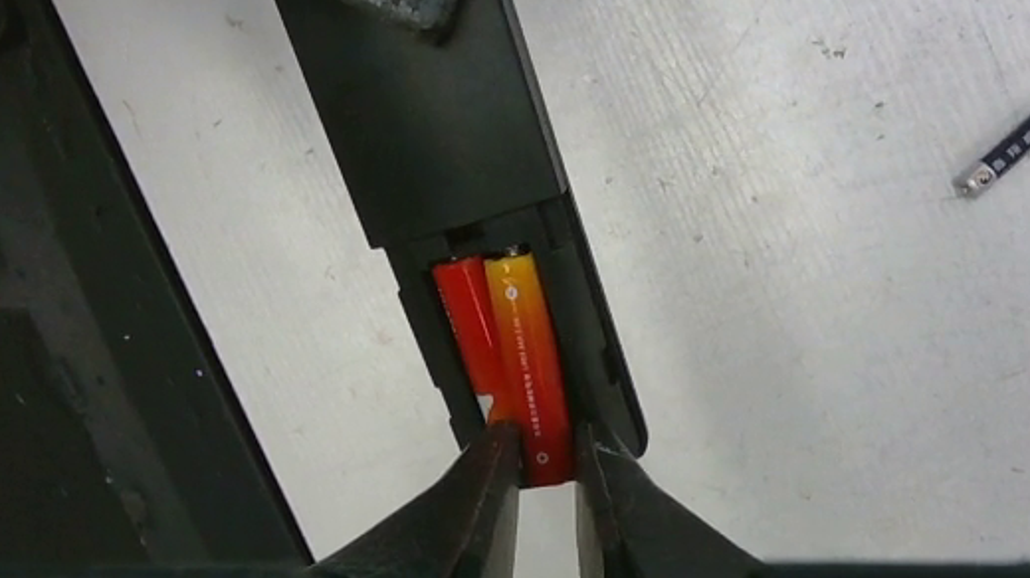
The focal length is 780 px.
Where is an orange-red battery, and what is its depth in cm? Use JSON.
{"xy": [521, 319], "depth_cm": 13.9}
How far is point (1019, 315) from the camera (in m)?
0.281
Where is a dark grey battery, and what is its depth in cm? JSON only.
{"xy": [1003, 157], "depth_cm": 26.7}
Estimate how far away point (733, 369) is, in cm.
29.4
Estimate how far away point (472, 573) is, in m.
0.079
